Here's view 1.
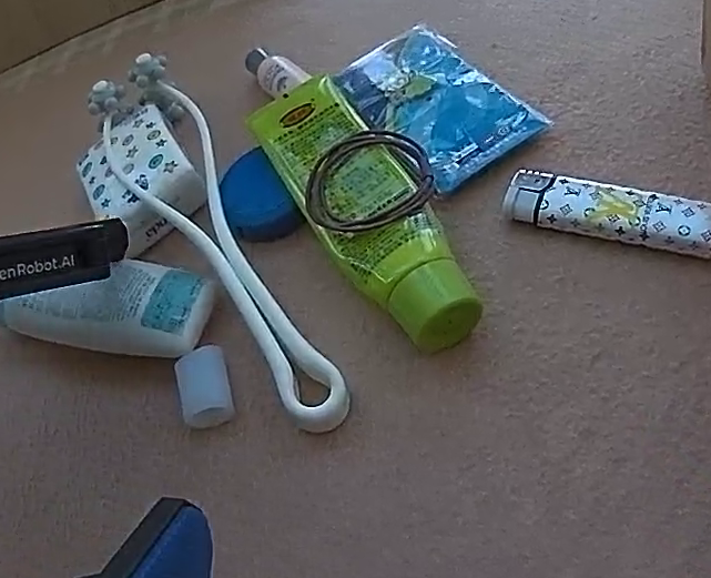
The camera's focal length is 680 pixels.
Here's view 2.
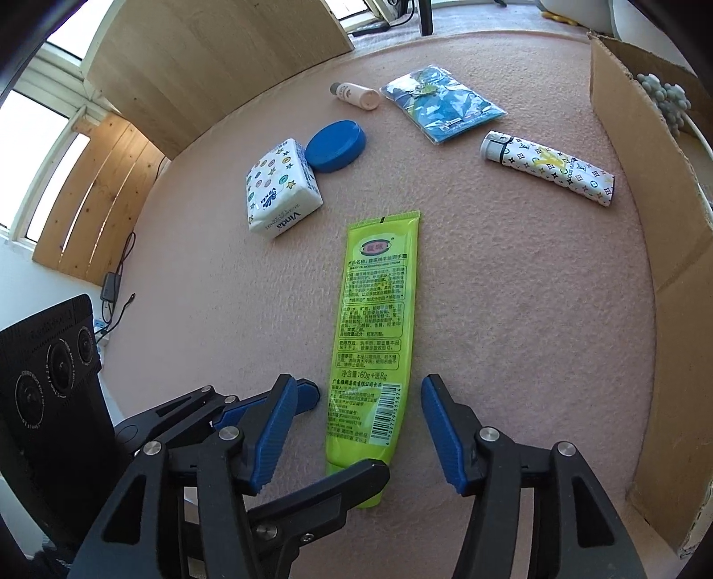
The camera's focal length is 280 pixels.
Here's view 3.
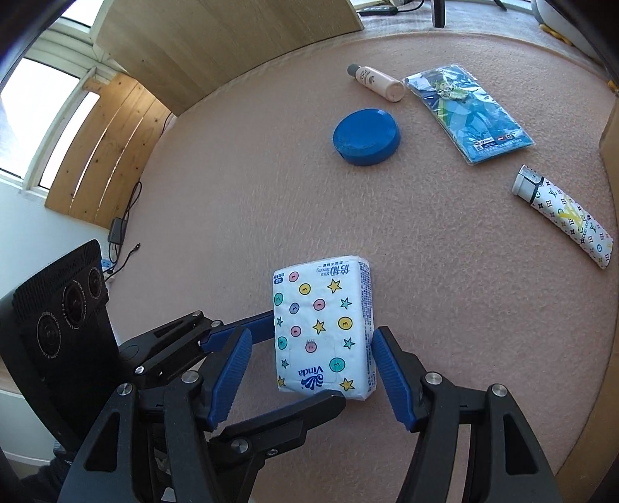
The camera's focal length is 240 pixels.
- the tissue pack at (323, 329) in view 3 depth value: 11.7 cm.
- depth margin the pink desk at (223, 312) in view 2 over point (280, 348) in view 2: 4.0 cm.
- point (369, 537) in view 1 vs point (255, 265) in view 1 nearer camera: Point (369, 537) in view 1.
